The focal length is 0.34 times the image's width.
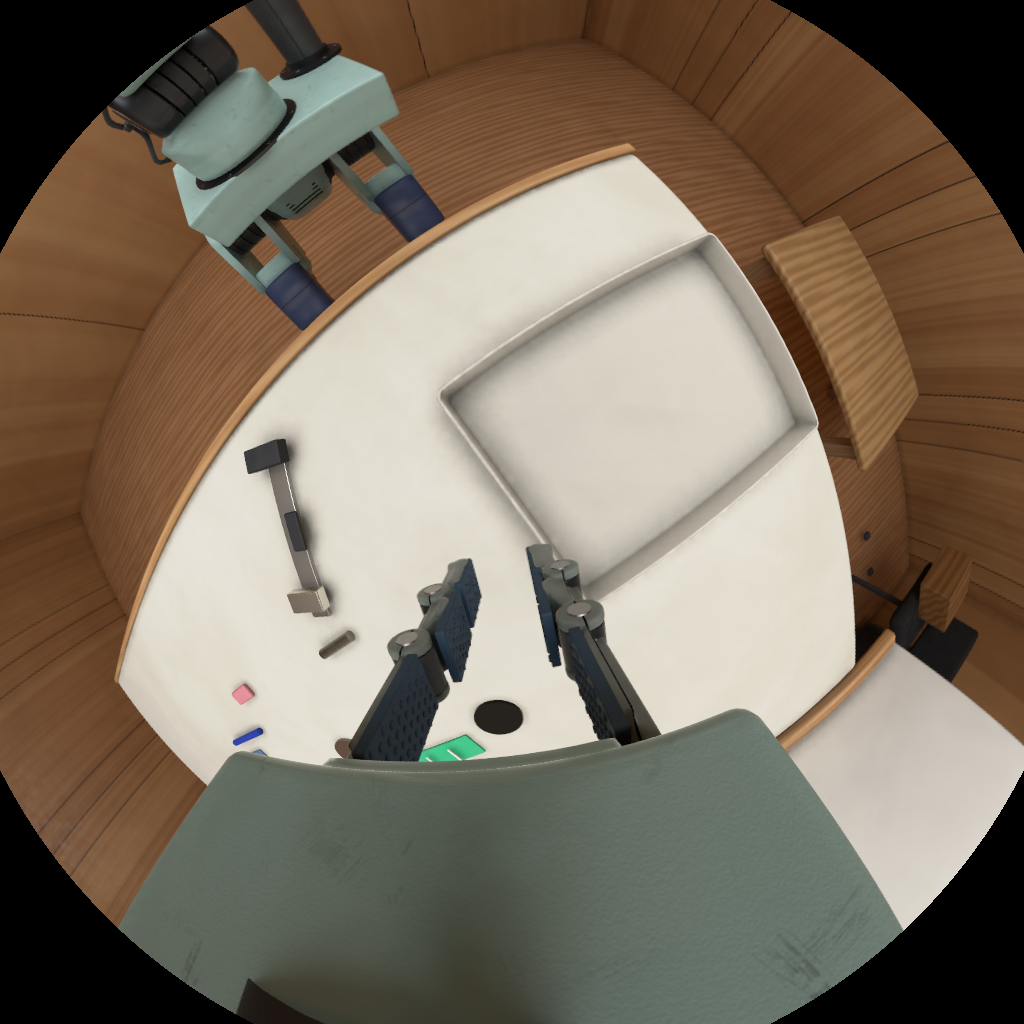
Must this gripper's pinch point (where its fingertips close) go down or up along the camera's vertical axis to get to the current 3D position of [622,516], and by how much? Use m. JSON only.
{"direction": "up", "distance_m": 0.033}

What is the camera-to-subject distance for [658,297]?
1.011 ft

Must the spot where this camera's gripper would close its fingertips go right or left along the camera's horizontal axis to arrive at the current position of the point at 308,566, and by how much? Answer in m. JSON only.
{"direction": "left", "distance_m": 0.249}

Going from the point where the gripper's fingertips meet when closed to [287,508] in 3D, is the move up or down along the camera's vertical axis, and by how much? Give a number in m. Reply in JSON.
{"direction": "up", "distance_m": 0.042}

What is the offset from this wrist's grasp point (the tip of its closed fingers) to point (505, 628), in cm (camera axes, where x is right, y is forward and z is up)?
(-0.3, 23.2, -10.2)

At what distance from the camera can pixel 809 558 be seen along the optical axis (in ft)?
1.24

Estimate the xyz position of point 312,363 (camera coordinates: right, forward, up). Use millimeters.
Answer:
(-232, 330, 173)

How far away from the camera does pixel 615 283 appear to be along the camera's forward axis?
281mm

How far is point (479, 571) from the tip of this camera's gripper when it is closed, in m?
0.22

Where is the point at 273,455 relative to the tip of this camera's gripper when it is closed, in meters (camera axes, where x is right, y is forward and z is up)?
(-0.263, 0.154, 0.101)

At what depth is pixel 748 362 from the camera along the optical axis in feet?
1.05

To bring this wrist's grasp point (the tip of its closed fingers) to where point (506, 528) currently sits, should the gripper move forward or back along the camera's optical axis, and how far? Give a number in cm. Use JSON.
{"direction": "forward", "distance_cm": 20.5}

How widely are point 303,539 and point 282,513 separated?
5.2cm

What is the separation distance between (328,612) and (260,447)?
222 mm

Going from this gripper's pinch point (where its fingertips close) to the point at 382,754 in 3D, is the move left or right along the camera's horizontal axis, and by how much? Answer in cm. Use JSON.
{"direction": "left", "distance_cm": 2.8}

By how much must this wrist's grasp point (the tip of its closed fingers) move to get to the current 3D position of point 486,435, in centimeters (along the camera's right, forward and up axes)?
(-2.1, 17.9, 11.6)

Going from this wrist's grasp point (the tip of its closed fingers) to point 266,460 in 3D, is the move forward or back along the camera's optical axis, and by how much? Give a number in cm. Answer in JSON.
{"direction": "forward", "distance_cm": 15.5}

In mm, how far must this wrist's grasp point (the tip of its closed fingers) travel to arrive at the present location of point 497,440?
212

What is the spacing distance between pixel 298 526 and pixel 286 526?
0.127 feet

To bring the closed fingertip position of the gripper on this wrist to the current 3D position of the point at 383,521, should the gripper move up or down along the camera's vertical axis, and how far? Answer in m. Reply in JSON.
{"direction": "up", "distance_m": 0.027}
